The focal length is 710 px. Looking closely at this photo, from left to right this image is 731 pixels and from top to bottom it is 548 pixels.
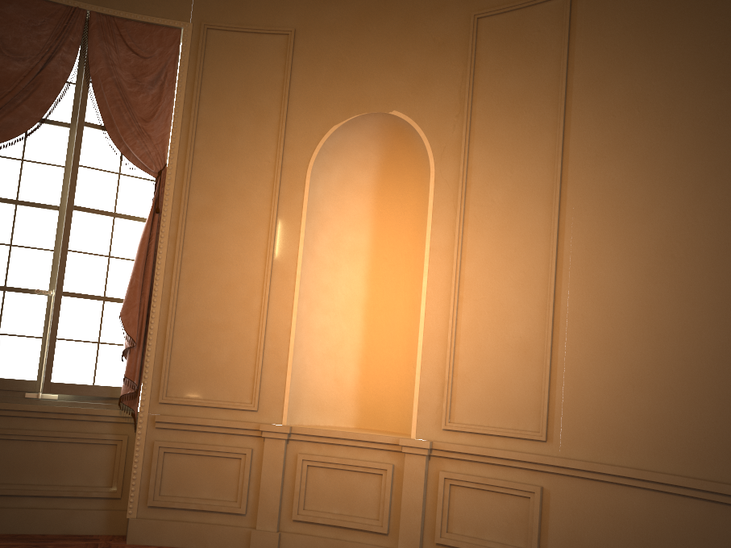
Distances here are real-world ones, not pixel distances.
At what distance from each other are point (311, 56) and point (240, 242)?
1478 mm

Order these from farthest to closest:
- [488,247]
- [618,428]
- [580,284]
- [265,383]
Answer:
[265,383] → [488,247] → [580,284] → [618,428]

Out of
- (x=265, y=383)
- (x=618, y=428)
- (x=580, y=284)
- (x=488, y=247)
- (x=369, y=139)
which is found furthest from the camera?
(x=369, y=139)

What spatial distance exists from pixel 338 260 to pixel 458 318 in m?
1.19

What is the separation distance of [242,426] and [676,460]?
2.80 meters

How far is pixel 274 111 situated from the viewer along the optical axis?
5.33 metres

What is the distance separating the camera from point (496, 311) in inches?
176

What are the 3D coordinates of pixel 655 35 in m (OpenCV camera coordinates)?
(1.63, -1.34, 4.06)

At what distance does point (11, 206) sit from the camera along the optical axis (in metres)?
5.16

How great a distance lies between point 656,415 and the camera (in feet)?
12.0

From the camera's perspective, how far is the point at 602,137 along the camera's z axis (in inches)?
166

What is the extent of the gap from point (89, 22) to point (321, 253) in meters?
2.34

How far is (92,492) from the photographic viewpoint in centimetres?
505

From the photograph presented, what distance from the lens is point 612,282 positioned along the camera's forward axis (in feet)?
13.1

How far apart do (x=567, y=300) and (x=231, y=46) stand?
3.12m

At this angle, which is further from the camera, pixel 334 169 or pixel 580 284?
pixel 334 169

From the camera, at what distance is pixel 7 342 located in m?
5.04

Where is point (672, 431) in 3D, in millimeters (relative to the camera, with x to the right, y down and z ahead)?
(1562, 801, 3568)

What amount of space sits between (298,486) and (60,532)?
172 cm

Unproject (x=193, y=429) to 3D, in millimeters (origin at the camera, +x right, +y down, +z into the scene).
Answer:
(-1199, 1090, 4969)

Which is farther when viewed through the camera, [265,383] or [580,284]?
[265,383]

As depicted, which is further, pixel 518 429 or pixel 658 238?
pixel 518 429

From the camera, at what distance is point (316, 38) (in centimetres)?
538
